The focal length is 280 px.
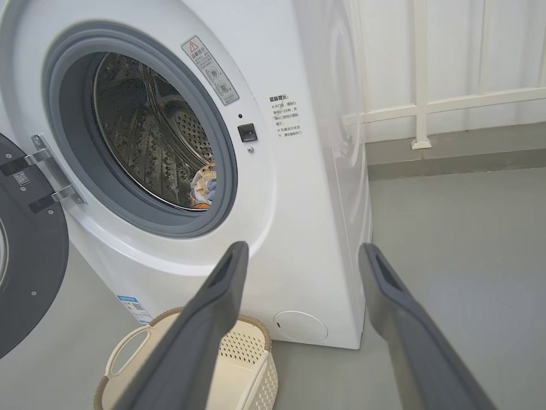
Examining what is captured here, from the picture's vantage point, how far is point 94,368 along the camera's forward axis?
671 mm

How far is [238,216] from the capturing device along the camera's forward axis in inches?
17.17

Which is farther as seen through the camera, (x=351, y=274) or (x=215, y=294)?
(x=351, y=274)

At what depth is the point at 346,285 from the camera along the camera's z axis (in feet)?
1.360

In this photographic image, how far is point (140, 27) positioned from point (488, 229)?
2.786 feet

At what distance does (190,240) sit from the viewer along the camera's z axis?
0.509 meters

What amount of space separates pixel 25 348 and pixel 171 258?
63.1cm

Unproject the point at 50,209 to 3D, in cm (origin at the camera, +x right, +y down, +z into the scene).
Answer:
(-37.9, 0.8, 49.8)

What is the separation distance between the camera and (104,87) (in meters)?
0.501

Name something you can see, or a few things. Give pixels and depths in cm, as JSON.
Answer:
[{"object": "white railing", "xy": [500, 94], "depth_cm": 85.2}]

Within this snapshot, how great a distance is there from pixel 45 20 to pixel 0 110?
0.191 m

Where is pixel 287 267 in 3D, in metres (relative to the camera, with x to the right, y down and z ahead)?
(0.024, 0.099, 0.434)

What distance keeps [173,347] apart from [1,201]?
1.800 feet

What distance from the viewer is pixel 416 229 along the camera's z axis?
30.08 inches

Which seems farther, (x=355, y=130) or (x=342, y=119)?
(x=355, y=130)

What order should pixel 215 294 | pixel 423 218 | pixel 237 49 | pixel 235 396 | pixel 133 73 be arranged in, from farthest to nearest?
pixel 423 218, pixel 133 73, pixel 235 396, pixel 237 49, pixel 215 294

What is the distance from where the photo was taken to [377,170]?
1009 mm

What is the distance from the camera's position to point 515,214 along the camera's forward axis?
70.2cm
